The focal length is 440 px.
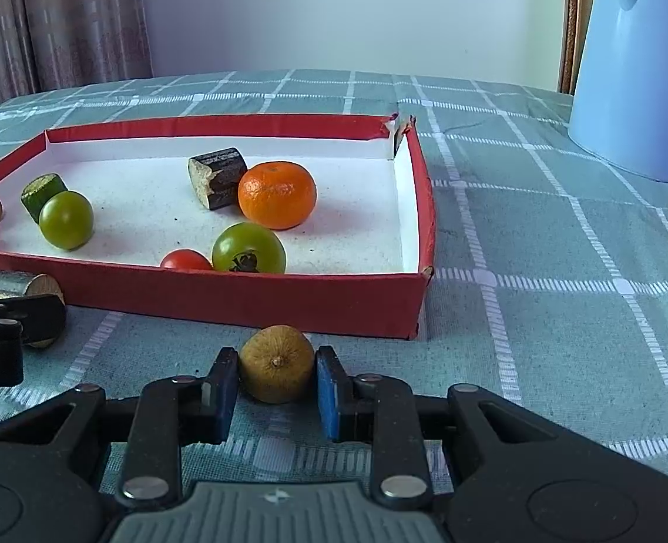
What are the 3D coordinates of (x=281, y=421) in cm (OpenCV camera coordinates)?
(-1.7, 5.1, 14.2)

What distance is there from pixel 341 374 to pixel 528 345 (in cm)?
11.3

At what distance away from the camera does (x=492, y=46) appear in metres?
0.924

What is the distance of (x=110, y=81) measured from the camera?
1143mm

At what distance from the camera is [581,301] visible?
0.208 metres

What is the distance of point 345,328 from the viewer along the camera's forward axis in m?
0.185

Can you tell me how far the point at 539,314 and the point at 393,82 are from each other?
18.02 inches

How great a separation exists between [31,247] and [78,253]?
1.61 inches

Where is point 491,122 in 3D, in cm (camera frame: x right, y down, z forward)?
(17.4, -15.7, 43.5)

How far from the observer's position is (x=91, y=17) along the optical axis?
99.7 cm

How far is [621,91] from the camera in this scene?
341mm

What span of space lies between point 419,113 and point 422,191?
243mm

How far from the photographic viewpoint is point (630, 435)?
0.463ft

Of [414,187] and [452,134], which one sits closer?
[414,187]

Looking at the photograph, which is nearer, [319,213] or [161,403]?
[161,403]

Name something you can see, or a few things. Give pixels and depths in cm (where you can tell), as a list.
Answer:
- brown kiwi-like fruit (276, 363): 13.5 cm
- blue kettle (636, 65)
- checked teal tablecloth (574, 303): 20.7 cm
- red tray (222, 300): 17.8 cm

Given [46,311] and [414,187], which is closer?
[46,311]

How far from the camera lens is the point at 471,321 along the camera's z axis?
0.196 metres
